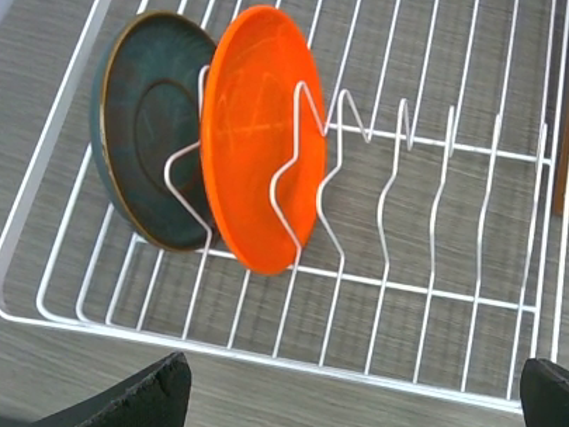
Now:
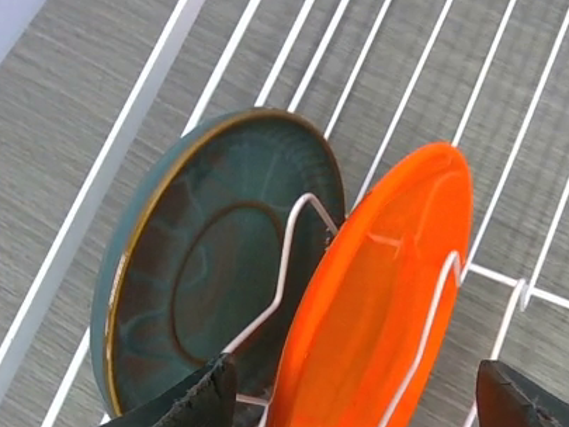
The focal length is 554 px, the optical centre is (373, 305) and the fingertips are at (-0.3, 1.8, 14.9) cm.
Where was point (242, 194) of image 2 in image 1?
[156, 74]
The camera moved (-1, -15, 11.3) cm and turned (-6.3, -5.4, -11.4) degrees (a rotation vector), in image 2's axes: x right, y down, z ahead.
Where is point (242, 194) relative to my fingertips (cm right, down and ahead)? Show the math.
In image 1: (156, 74)
Lens distortion: small
With the camera's turn undone = (156, 74) rotated by (6.3, 5.4, 11.4) degrees = (260, -28)
Disparity in y = -28 - 194 = -222 px
Pixels from centre = -28 - 305 = -333 px
Depth = (focal length · move down - pixels from centre · move ahead) / disparity = (554 · (-15) - (-333) · 11.3) / (-222) = (-8310 - (-3762.9)) / (-222) = -4547.1 / (-222) = 20.5 cm
Right of the camera = (x - centre x) · depth / focal length = (242 - 373) · 20.5 / 554 = -4.8 cm
Down from the camera = (y - centre y) · depth / focal length = (194 - 305) · 20.5 / 554 = -4.1 cm
From the fingertips = (right, down, depth) - fingertips = (-4.8, -4.1, 20.5) - (-0.3, 1.8, 14.9) = (-4.5, -5.9, 5.6) cm
Would closing now pinch that exact spot? no
